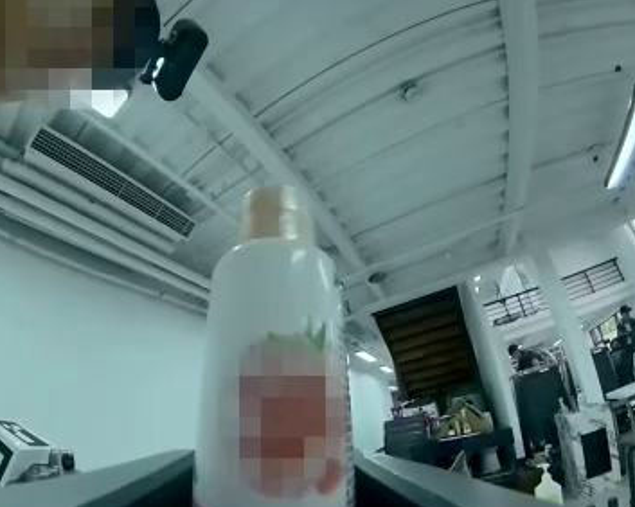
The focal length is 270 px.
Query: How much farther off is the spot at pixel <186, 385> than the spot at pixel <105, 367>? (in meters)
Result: ~0.59 m.
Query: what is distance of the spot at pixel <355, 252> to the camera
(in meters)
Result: ~2.72 m.
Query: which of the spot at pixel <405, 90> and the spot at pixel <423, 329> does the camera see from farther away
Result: The spot at pixel <423, 329>.
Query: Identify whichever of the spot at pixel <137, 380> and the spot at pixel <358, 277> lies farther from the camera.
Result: The spot at pixel <358, 277>.
